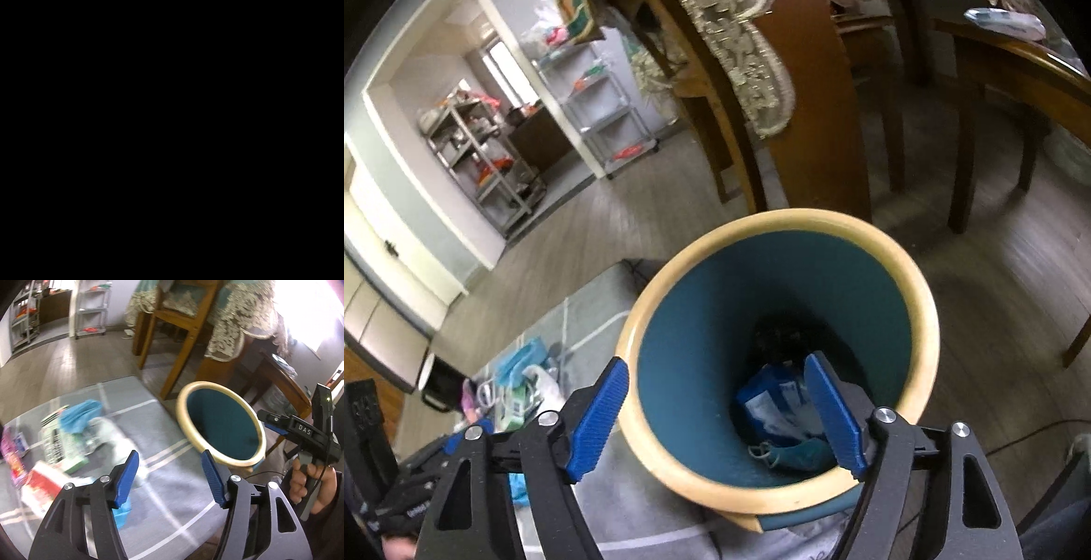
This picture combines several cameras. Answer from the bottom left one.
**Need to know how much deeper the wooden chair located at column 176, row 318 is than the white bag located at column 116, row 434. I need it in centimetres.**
The gap is 23.6cm.

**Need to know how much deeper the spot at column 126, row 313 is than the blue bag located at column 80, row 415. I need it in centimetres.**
The gap is 51.1cm.

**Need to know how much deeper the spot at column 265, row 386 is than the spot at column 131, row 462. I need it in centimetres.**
The gap is 71.7cm.

